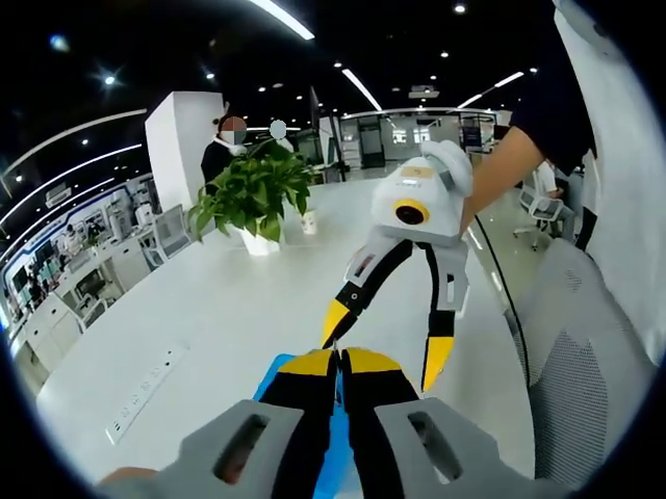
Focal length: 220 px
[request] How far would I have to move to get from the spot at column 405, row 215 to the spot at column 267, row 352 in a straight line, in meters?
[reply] It's about 0.302 m.
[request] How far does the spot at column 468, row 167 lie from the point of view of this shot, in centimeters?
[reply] Looks like 14.0 cm.
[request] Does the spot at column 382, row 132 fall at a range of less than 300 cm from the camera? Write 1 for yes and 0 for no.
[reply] 0
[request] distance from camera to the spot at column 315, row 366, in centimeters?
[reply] Its depth is about 8.9 cm.
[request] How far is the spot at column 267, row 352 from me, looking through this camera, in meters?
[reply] 0.320 m or so.
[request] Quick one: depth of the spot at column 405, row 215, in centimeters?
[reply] 16.2 cm or so.
